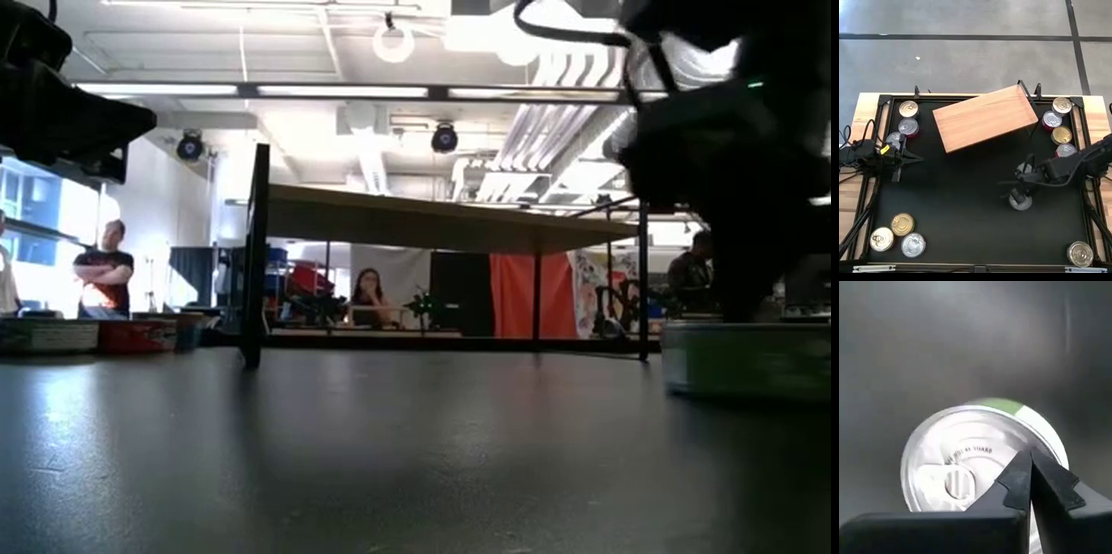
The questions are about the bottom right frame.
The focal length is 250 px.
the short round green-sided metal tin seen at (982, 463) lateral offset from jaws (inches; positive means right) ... -0.9
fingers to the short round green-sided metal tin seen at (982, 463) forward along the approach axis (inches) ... 0.3
